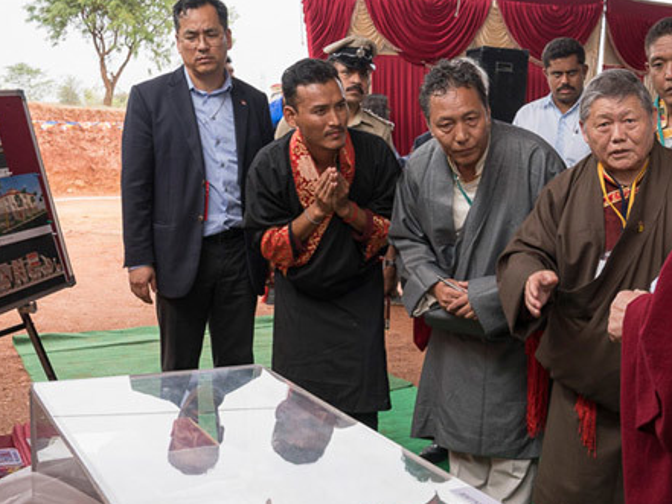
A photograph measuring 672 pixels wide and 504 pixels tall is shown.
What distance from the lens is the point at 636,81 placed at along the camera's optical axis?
6.68 ft

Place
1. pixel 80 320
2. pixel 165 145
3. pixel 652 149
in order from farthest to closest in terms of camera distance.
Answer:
pixel 80 320 → pixel 165 145 → pixel 652 149

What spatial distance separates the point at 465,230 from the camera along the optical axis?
7.79 feet

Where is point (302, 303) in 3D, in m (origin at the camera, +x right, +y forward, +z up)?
(-0.11, 2.72, -0.17)

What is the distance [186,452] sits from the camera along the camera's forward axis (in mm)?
1752

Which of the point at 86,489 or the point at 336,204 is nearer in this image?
the point at 86,489

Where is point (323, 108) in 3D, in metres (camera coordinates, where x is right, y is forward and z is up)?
(-0.04, 2.55, 0.45)

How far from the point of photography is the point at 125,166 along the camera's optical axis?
3.05 metres

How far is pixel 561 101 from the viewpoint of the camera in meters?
3.84

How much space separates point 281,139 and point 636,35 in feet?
29.4

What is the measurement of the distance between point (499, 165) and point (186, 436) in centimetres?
118

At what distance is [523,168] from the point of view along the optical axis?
7.71 feet

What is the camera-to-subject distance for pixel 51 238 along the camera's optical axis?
281cm

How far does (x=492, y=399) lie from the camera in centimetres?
232

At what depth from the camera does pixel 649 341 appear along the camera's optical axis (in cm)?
124

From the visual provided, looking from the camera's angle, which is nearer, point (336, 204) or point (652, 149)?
point (652, 149)

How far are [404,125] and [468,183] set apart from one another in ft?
25.4

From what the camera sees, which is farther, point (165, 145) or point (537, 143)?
point (165, 145)

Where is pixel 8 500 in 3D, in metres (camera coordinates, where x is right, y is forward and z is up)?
(-0.75, 1.93, -0.57)

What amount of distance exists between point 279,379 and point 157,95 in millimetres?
1406

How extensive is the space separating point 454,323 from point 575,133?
1805 mm

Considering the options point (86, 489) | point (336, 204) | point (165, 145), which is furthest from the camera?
point (165, 145)

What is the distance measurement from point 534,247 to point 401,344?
3.47 metres
